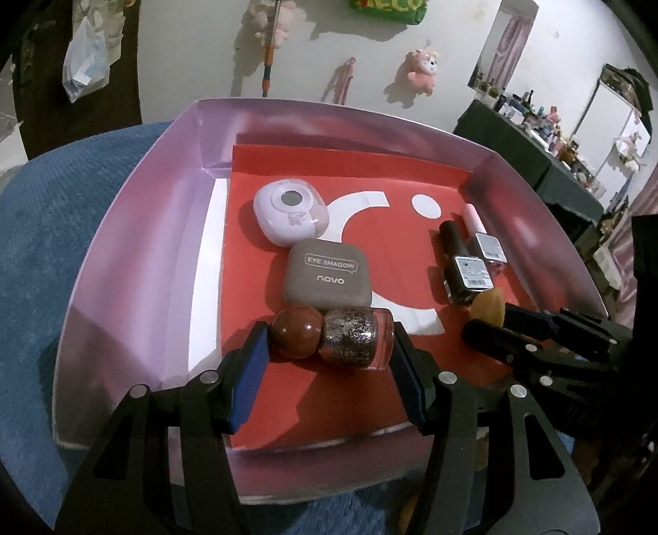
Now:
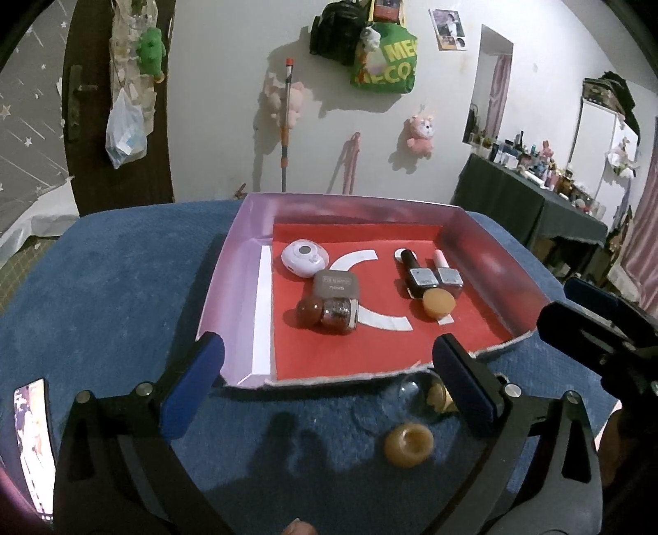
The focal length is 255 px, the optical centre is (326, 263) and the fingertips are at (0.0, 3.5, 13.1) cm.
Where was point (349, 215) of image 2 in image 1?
[345, 137]
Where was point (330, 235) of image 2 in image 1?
[318, 164]
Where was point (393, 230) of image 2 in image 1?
[406, 166]
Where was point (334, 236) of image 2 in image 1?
[323, 166]
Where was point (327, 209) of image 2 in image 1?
[315, 126]
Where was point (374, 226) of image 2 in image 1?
[380, 157]
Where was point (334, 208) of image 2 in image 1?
[325, 126]
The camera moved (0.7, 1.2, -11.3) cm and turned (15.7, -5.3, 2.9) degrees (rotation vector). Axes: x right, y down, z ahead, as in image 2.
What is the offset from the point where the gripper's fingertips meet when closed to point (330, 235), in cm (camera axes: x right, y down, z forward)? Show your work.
In image 1: (318, 164)
Lens distortion: small
With the camera's turn undone = (318, 164) rotated by (-15.7, 5.3, -2.9) degrees = (339, 238)
Disparity in x = 339 - 330 = 9 px, too small to triangulate
Estimated depth ~ 33.8 cm
Right of the camera = (x - centre x) * depth / focal length = (330 - 326) * 33.8 / 255 = 0.5 cm
Down from the camera = (y - centre y) * depth / focal length = (235 - 263) * 33.8 / 255 = -3.7 cm
From the fingertips = (right, down, depth) - fingertips = (0.5, -3.7, 33.8) - (0.0, 3.5, 13.1) = (0.5, -7.2, 20.7) cm
If I closed now, would that point be between the fingertips? no
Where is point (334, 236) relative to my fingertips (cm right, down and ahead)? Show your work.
In image 1: (323, 166)
Lens distortion: small
With the camera's turn undone = (323, 166) rotated by (-15.7, 5.3, -2.9) degrees = (343, 240)
Disparity in x = 343 - 334 = 9 px, too small to triangulate
Estimated depth ~ 34.1 cm
Right of the camera = (x - centre x) * depth / focal length = (334 - 326) * 34.1 / 255 = 1.1 cm
Down from the camera = (y - centre y) * depth / focal length = (236 - 263) * 34.1 / 255 = -3.6 cm
From the fingertips = (right, down, depth) - fingertips = (1.1, -3.6, 34.1) - (0.0, 3.5, 13.1) = (1.1, -7.1, 21.0) cm
If I closed now, would that point be between the fingertips? no
